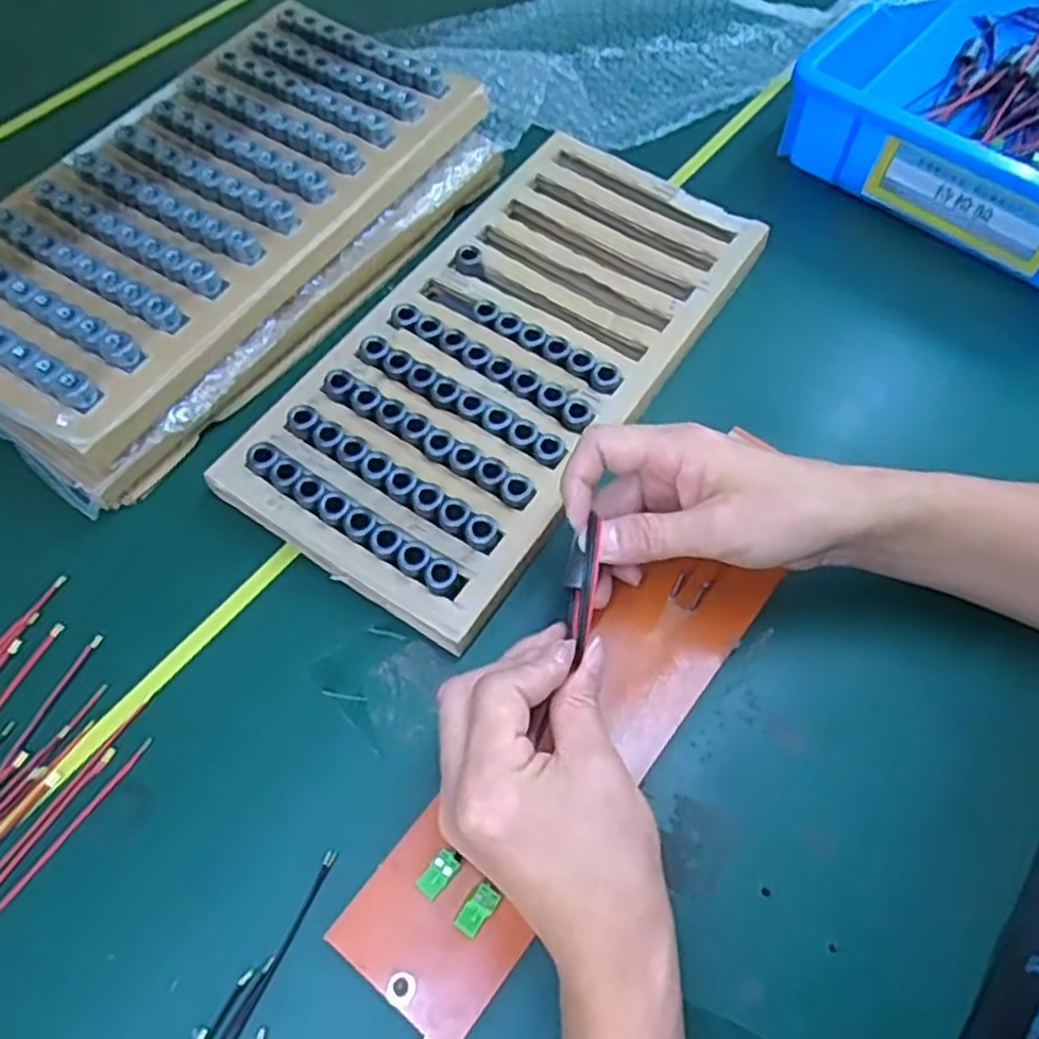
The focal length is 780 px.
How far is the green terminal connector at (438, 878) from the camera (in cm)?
34.4
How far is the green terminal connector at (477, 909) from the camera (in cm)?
33.8
